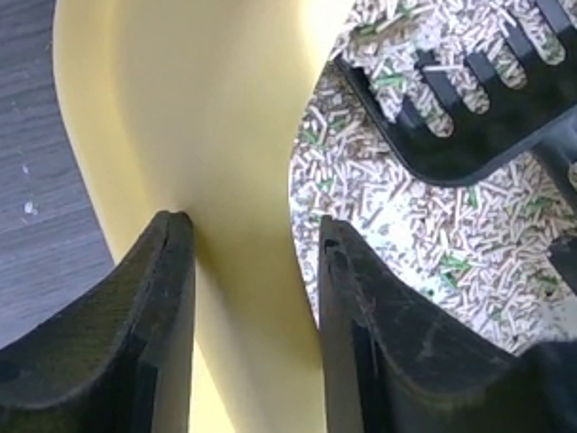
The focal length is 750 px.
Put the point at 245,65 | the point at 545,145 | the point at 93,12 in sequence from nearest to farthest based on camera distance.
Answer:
the point at 245,65, the point at 93,12, the point at 545,145

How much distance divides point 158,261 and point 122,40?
0.228 ft

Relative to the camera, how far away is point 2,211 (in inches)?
10.15

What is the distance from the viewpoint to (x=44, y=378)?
0.228ft

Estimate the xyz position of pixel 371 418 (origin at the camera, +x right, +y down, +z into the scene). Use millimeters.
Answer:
(8, 19, 73)

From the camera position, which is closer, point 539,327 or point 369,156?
point 369,156

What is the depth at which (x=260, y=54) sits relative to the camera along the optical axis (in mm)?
112

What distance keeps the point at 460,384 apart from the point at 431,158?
0.629 ft

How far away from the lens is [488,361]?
0.258ft

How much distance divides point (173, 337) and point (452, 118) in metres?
0.183

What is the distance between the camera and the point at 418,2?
0.245 metres

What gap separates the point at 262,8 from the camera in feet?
0.359

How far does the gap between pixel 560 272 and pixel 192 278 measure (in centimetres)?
19.5

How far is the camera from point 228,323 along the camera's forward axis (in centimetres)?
13.7

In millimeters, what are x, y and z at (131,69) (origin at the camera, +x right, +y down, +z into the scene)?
(-34, -32, 158)

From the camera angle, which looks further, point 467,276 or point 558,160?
point 467,276

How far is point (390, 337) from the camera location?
86 millimetres

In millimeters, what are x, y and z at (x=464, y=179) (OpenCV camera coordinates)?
(58, -13, 248)

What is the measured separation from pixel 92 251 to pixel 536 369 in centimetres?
24.6

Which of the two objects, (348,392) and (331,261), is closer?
(348,392)

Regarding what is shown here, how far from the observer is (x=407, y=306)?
0.097 metres

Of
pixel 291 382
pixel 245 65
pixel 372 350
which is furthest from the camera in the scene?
pixel 291 382
